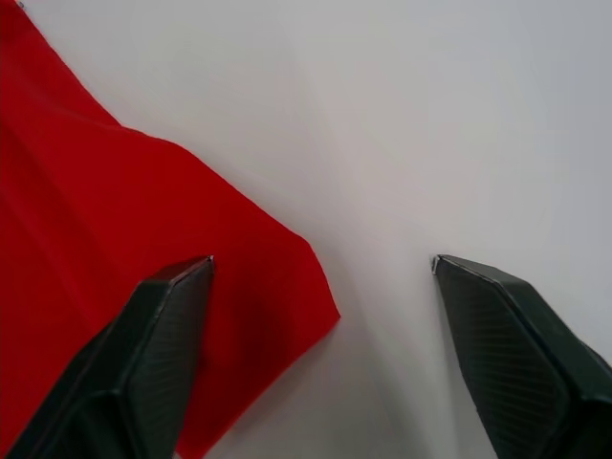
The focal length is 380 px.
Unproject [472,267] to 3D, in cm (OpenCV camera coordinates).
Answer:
(3.9, 0.9, 8.7)

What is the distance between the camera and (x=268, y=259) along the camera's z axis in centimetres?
10.3

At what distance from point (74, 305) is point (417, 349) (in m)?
0.096

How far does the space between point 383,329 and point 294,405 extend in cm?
3.1

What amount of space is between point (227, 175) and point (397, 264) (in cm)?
6.2

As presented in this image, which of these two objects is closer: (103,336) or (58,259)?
(103,336)

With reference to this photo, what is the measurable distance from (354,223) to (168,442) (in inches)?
2.83

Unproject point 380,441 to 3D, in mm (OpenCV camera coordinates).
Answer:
(18, 53, 92)

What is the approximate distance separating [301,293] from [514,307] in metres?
0.051

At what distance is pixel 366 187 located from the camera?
0.381 ft

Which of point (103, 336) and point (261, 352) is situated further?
point (261, 352)

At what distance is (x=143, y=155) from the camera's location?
4.73 inches

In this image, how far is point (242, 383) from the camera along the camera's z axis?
0.310 feet

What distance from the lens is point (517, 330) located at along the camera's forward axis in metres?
0.065

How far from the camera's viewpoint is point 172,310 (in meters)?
0.070

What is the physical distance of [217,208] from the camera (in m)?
0.110

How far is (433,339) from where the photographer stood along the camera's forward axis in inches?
3.86

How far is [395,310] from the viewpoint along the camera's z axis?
0.102 metres

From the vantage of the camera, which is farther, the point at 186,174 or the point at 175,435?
the point at 186,174

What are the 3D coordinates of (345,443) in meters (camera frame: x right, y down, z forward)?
(0.010, 0.054, 0.093)
